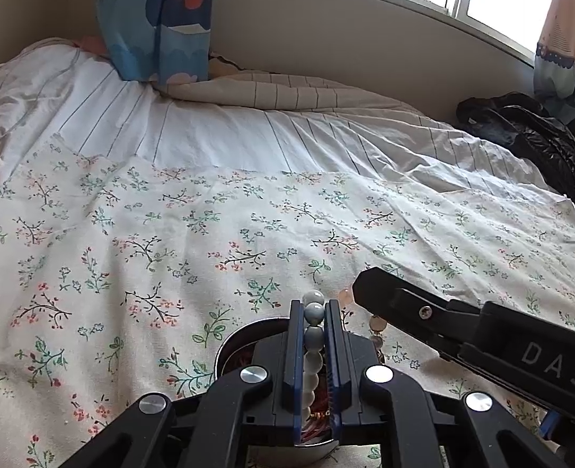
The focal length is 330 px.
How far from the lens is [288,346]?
9.4 cm

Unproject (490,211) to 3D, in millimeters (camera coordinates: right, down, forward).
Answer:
(391, -42, 544)

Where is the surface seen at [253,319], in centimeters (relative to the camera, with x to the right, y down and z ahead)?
(-3.0, 7.4, 27.5)

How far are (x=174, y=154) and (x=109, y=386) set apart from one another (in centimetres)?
43.7

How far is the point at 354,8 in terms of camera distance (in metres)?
0.861

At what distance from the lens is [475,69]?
3.269ft

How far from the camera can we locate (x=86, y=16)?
2.442ft

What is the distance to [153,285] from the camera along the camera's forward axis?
28.0cm

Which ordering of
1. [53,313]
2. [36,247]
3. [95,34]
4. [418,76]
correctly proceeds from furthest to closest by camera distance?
1. [418,76]
2. [95,34]
3. [36,247]
4. [53,313]

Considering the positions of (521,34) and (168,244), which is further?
(521,34)

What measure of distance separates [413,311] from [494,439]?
6.8 centimetres

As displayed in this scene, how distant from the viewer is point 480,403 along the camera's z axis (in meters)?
0.061

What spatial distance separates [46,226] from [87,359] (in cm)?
20.9

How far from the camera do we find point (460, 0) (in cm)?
93.7

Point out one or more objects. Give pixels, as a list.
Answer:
- white-and-grey bead strand (313, 338)

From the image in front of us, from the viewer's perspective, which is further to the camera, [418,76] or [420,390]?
[418,76]

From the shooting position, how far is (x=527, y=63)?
3.218ft

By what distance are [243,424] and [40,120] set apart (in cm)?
58.5
